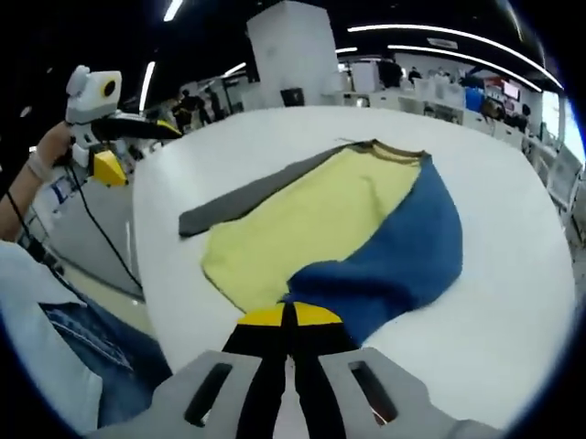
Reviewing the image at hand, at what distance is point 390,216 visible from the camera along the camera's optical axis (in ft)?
0.659

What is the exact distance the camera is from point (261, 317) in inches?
3.46

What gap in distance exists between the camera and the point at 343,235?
0.219 m

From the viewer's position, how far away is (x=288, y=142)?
561 millimetres

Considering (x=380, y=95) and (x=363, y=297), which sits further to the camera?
(x=380, y=95)

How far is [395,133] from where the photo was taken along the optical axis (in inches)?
19.85

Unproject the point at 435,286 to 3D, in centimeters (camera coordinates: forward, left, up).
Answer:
(13.4, -13.5, -6.2)

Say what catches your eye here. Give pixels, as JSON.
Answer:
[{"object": "black cable", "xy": [101, 229]}]

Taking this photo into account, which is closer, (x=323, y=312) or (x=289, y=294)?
(x=323, y=312)

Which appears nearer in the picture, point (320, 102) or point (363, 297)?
point (363, 297)

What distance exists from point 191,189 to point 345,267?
0.421 meters

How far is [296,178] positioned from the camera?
34.0 cm

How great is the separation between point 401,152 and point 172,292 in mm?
496

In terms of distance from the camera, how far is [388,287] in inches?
5.47

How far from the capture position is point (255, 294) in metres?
0.185

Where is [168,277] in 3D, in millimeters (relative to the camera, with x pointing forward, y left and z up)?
(225, 168, -80)

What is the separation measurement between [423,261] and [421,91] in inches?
92.73

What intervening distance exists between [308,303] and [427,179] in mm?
275
